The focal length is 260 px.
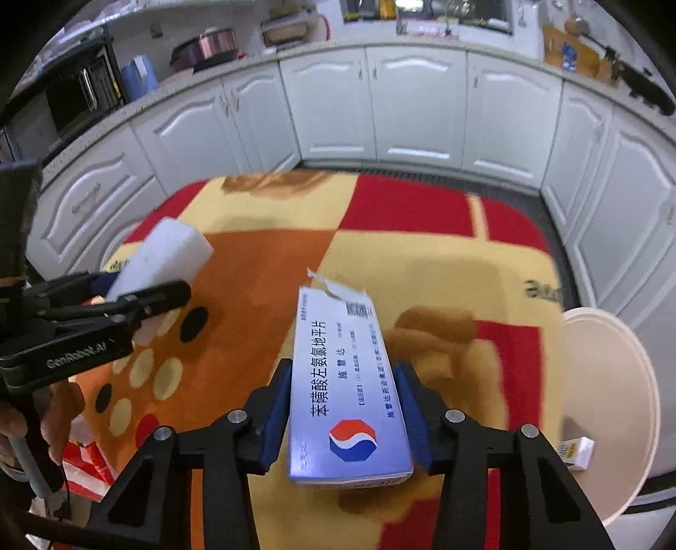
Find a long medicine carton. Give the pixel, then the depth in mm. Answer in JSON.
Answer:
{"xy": [344, 381], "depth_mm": 103}

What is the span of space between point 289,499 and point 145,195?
0.847 meters

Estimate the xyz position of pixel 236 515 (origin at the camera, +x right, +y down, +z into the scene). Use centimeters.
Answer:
(-2.3, 4.7, 4.0)

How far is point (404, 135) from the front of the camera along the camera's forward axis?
109.8cm

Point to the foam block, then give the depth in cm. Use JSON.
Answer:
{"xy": [165, 254], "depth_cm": 13.7}

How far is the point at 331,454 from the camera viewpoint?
0.075 metres

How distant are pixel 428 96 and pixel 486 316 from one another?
48.23 inches

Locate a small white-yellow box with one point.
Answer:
[577,453]

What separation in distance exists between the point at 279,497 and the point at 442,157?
56.24 inches

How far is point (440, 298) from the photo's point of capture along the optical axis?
17.7 centimetres

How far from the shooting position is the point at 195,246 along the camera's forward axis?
14.8cm

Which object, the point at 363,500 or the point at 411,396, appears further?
the point at 363,500

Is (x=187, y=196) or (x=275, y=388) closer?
(x=275, y=388)

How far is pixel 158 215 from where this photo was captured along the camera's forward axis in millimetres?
348

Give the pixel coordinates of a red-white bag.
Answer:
(89, 470)

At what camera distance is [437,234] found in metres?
0.215

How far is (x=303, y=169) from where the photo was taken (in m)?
1.391

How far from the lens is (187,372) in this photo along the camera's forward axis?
0.557 feet

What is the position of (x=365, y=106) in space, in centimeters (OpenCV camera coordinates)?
(12.7, -95.6, 102.0)

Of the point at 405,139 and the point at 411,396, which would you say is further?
the point at 405,139

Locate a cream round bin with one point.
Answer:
(609, 406)

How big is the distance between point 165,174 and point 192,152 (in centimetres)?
14.3
